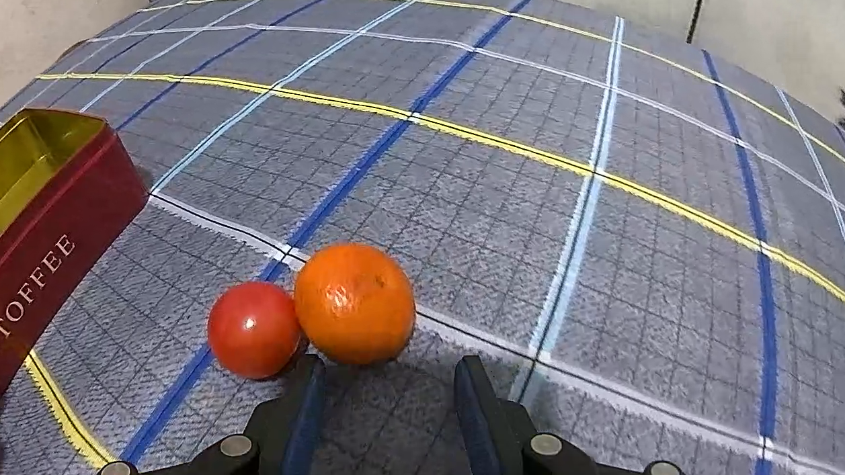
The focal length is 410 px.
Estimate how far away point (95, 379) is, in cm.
13.1
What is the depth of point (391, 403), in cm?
12.5
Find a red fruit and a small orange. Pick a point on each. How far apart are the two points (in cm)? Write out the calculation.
Red fruit: pixel (255, 334), depth ~ 11.5 cm
Small orange: pixel (351, 294), depth ~ 11.4 cm
Gap in the image plane ~ 3.1 cm
Depth gap = 11.5 - 11.4 = 0.1 cm
Total distance = sqrt(gap in the image plane**2 + depth gap**2) = sqrt(3.1**2 + 0.1**2) = 3.1 cm
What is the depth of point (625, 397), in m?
0.117
